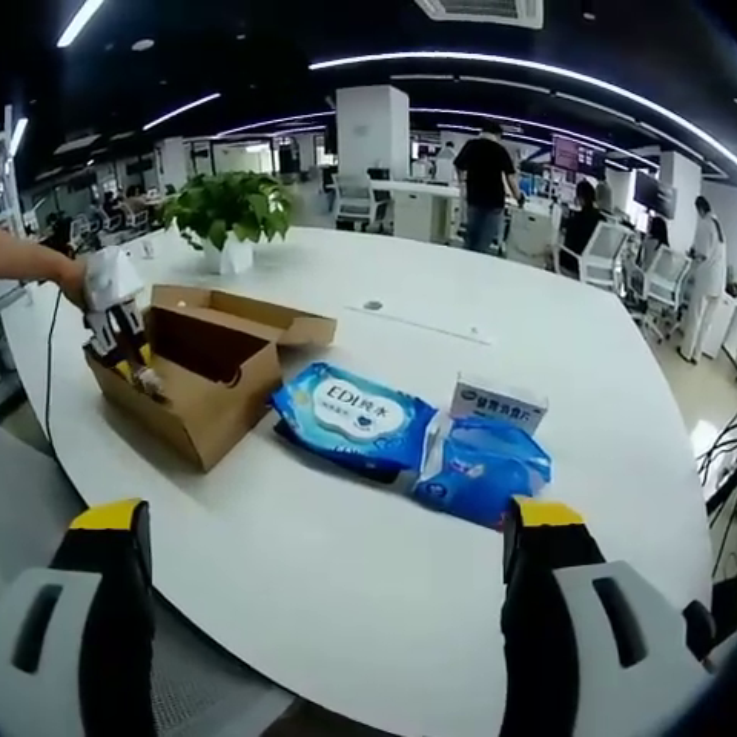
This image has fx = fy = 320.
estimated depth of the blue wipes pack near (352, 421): 0.346 meters
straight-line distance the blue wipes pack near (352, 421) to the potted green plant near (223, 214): 0.646 meters
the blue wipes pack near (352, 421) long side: 0.171 meters
